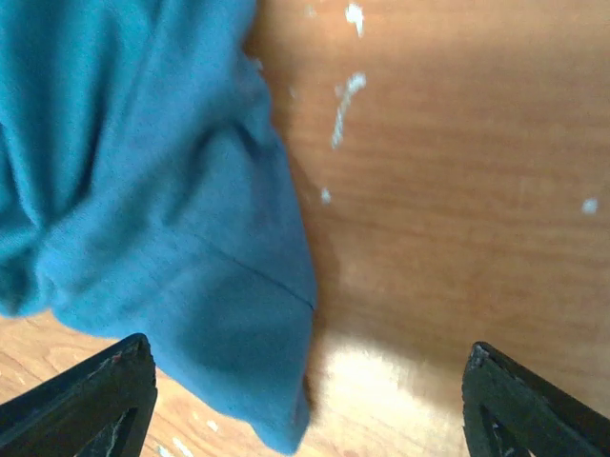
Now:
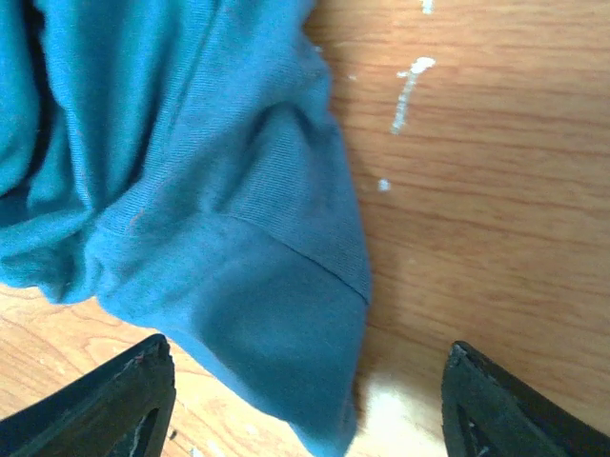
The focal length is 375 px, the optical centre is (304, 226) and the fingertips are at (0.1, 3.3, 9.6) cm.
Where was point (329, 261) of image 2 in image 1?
[275, 273]
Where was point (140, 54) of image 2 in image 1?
[80, 74]
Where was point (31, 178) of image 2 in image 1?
out of view
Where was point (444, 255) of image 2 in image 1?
[381, 261]
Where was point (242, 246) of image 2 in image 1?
[193, 259]
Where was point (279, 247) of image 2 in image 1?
[228, 261]
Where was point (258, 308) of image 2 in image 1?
[210, 319]
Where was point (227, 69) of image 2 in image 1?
[168, 90]
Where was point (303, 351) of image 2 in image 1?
[255, 358]
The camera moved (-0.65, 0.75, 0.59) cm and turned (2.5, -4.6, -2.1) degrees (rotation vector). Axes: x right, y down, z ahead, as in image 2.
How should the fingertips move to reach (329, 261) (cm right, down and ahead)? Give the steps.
In image 1: (275, 273)
Lens distortion: small
With the camera's turn undone = (275, 273) rotated by (-2.5, 4.6, 2.1) degrees = (303, 289)
Disparity in y = 289 - 261 = 28 px
Pixels from centre = 289 - 226 = 63 px
Depth = (focal length * move down - pixels from centre * move ahead) / disparity = (375 * 0.75 - 63 * 0.59) / 28 = (281.25 - 37.17) / 28 = 244.08 / 28 = 8.7 cm
Right of the camera = (x - centre x) * depth / focal length = (329 - 304) * 8.7 / 375 = 0.6 cm
Down from the camera = (y - centre y) * depth / focal length = (261 - 226) * 8.7 / 375 = 0.8 cm
Offset = (right, down, depth) - fingertips = (0.6, 0.8, 8.7) - (0.1, 3.3, 9.6) = (0.5, -2.5, -0.9) cm
Between the fingers? no
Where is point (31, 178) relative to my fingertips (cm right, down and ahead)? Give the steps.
In image 1: out of view, so can't triangulate
Depth by eye ~ 15.3 cm
Right of the camera ~ -11.3 cm
Down from the camera ~ -2.0 cm
Offset = (right, down, depth) - fingertips = (-11.3, -2.0, 15.3) - (0.1, 3.3, 9.6) = (-11.4, -5.3, 5.7) cm
Between the fingers? no
